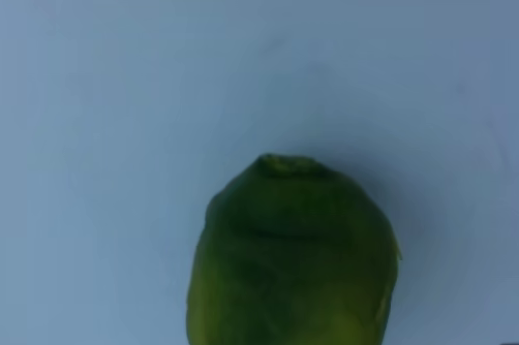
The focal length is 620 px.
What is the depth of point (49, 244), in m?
0.235
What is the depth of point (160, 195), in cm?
22.7
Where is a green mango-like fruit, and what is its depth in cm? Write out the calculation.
Position in the image: (293, 278)
Endpoints: (193, 271), (386, 320)
Span in pixels = √((386 - 193)² + (320 - 271)²) = 199 px
Actual span ≈ 5.6 cm
Distance = focal length · actual span / span in pixels = 620 · 5.6 / 199 = 17.4 cm
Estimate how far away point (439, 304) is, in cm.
22.0
